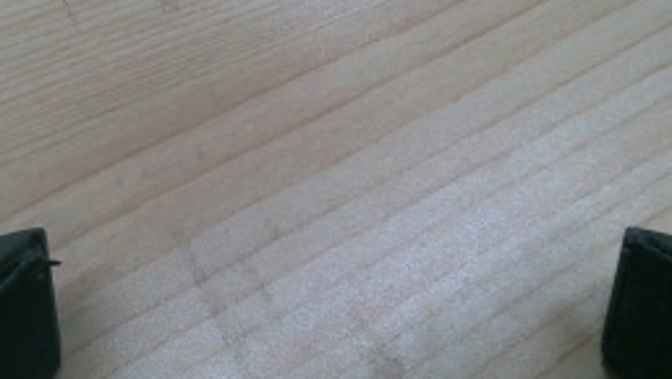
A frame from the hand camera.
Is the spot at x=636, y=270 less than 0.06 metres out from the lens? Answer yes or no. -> No
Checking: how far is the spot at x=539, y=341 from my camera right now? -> The spot at x=539, y=341 lies at roughly 101 millimetres from the camera.
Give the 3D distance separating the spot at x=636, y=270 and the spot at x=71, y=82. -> A straight line from the spot at x=636, y=270 to the spot at x=71, y=82 would be 110 millimetres long.
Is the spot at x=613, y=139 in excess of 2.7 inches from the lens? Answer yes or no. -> Yes
